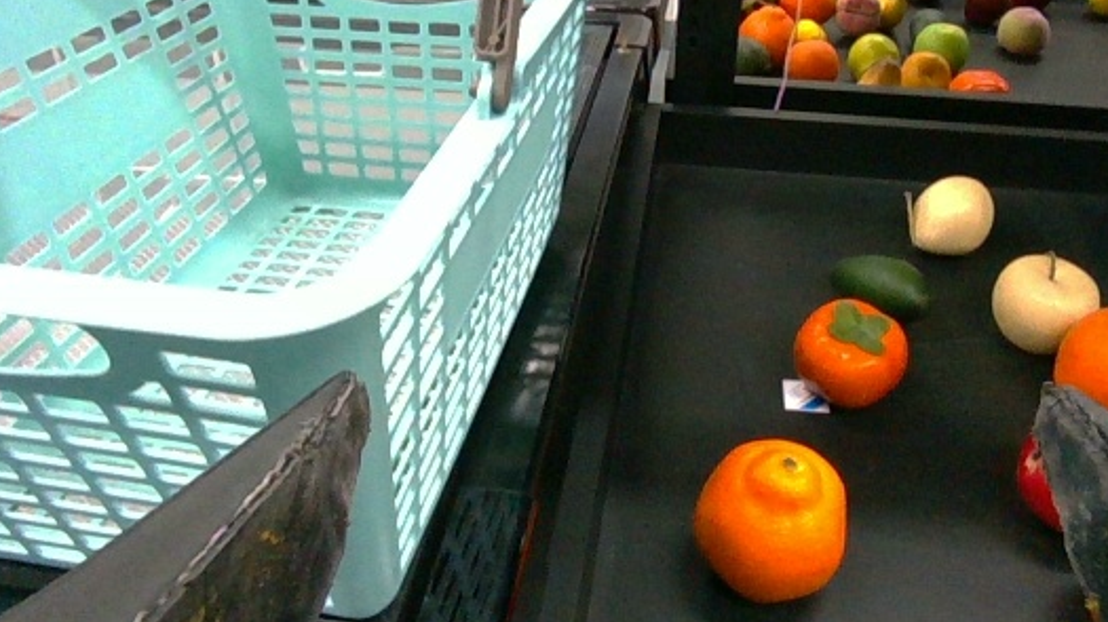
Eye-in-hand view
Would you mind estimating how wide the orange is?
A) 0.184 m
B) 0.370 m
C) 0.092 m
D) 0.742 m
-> C) 0.092 m
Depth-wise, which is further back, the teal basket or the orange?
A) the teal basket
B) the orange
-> A) the teal basket
